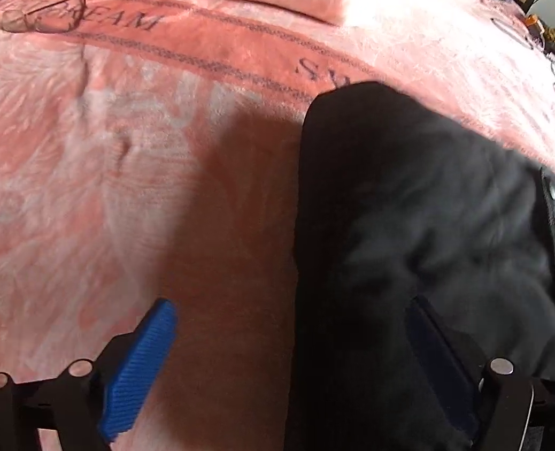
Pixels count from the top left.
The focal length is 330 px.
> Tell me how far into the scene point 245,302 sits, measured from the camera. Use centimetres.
approx. 18.7 cm
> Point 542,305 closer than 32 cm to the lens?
yes
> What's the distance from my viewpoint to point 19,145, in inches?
approx. 8.0 in
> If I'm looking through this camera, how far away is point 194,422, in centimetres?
approx. 14.8 cm
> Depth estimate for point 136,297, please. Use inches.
approx. 6.9 in
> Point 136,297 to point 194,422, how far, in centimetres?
approx. 7.7 cm
